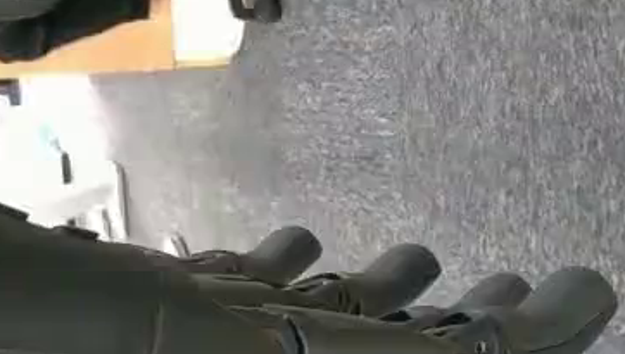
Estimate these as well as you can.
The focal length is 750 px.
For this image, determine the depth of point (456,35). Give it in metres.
0.877 m
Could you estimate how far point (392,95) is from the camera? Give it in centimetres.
102.3 cm
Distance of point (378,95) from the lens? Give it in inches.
41.5 in
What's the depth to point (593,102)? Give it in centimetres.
70.2 cm
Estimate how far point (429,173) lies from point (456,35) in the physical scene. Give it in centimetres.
19.2 cm
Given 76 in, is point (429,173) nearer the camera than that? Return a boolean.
True
